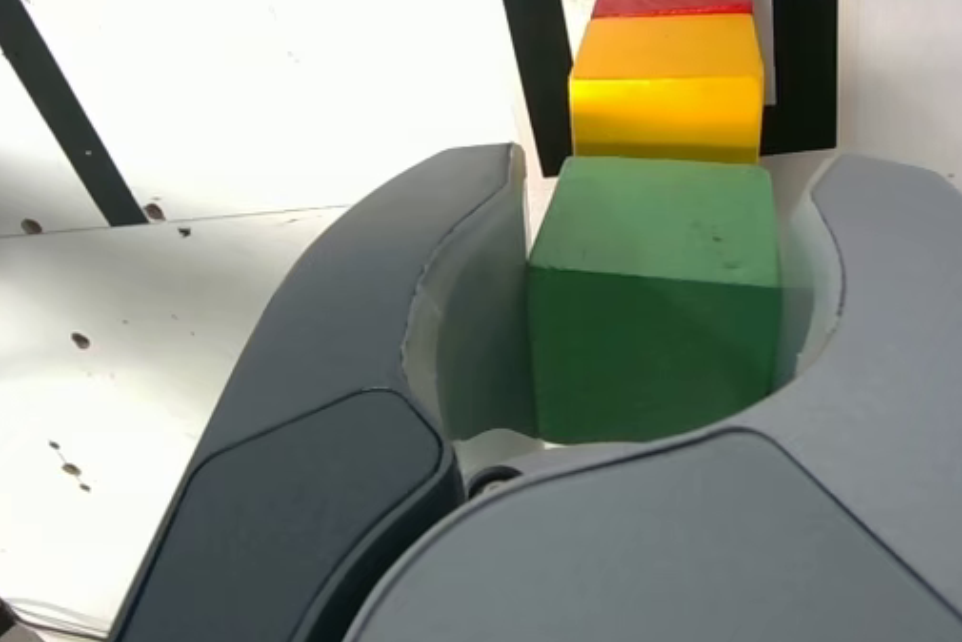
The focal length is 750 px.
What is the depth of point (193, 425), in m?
0.381
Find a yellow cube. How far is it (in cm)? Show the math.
Location: (663, 86)
Endpoints: (570, 88), (762, 88)
Span in the image = 762 − 570 = 192 px
Actual span ≈ 3.9 cm
Depth = focal length × actual span ÷ span in the image = 750 × 3.9 ÷ 192 = 15.2 cm
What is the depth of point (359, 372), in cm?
7.9
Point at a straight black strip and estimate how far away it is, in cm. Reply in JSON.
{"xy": [75, 141], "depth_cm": 29.0}
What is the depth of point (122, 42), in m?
0.261
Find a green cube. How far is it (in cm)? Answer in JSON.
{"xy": [654, 261], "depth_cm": 11.3}
